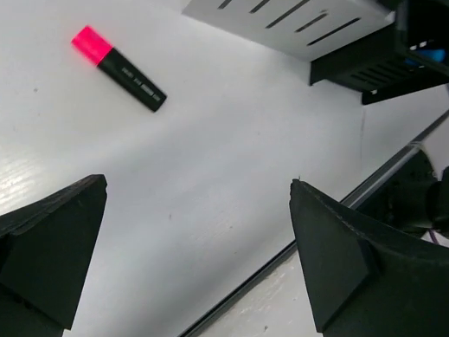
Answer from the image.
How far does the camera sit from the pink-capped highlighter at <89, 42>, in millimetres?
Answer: 325
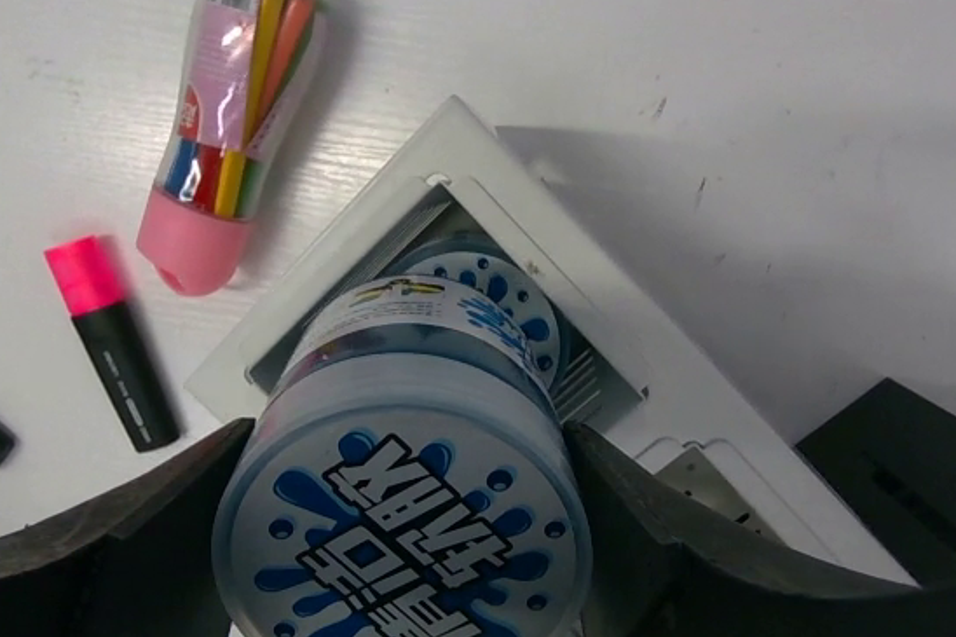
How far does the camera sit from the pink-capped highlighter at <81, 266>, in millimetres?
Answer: 309
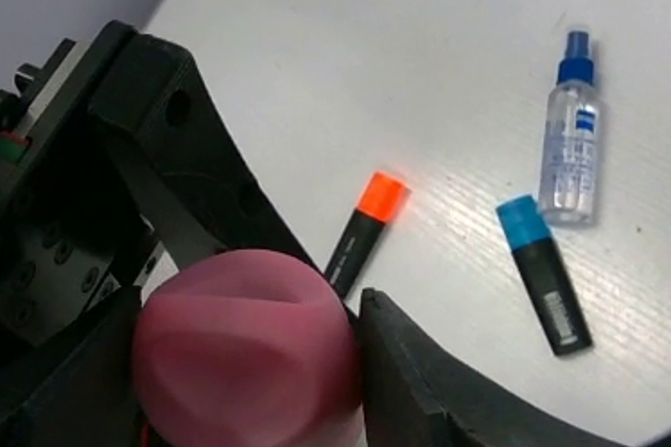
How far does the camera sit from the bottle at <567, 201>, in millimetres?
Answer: 444
